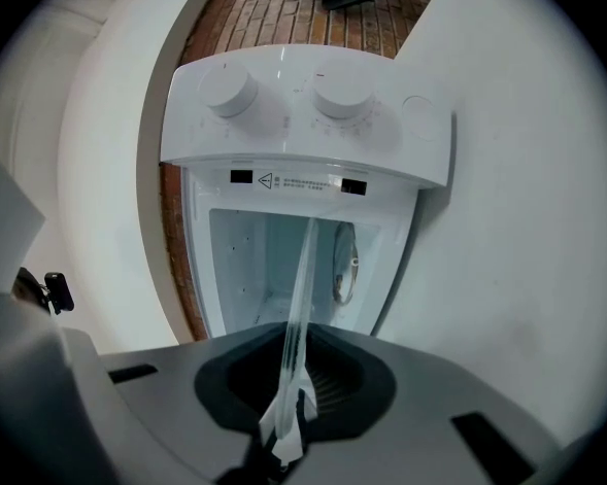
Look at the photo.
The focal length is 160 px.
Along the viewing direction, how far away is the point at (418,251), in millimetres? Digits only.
162

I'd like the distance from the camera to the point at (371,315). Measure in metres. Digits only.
0.201

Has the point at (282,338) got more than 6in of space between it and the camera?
No

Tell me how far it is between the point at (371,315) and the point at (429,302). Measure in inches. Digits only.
3.5

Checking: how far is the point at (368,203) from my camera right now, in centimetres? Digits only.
13.8

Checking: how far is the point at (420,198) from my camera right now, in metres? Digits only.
0.161

